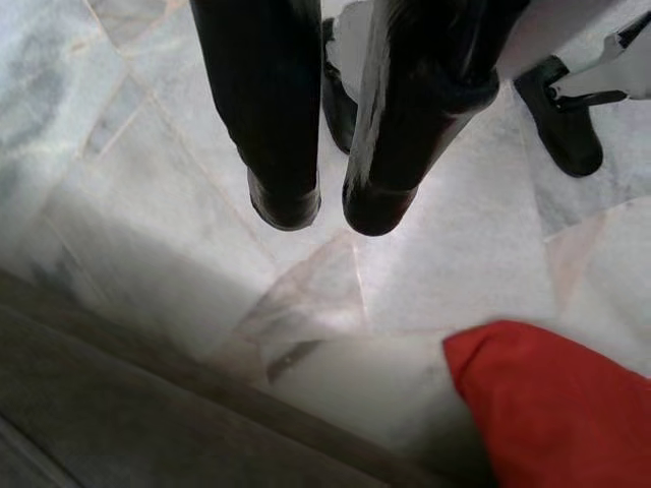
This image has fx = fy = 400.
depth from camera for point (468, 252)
~60.4 centimetres
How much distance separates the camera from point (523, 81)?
~57.5 centimetres
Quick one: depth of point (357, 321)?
~61.0 centimetres
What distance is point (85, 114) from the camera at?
~58.4 centimetres
